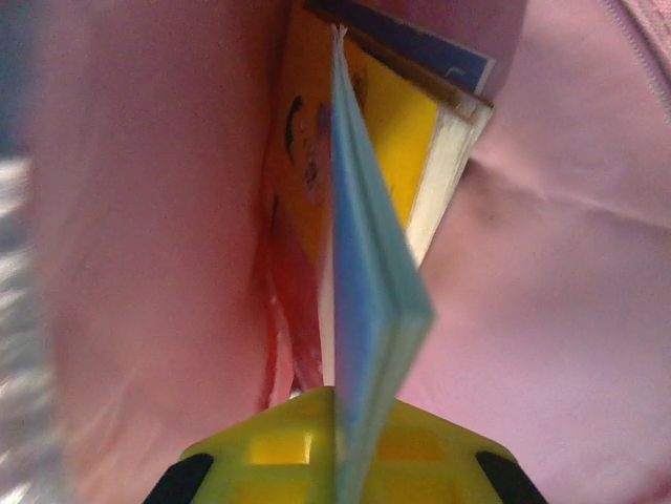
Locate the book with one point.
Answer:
(367,273)

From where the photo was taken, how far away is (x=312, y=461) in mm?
64

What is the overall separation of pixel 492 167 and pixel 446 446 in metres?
0.151

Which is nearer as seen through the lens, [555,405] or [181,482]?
[181,482]

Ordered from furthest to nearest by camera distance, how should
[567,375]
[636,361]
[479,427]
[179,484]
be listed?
[479,427] → [567,375] → [636,361] → [179,484]

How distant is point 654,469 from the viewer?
0.156m

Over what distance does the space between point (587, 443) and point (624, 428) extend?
0.061 feet

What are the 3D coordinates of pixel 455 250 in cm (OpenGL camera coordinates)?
(5.9, 0.3, -20.5)

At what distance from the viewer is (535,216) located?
18.1 cm

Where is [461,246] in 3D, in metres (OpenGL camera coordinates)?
(0.062, 0.005, -0.202)

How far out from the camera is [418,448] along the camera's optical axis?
0.071 metres

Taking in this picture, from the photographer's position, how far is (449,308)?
0.702 ft

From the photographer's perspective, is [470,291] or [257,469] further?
[470,291]

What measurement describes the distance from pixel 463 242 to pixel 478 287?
0.076 feet

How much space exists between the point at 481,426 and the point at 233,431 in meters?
0.192

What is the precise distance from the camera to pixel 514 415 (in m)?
0.209

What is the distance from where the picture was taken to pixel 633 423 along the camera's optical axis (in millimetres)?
162

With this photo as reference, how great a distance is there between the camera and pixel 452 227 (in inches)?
8.07
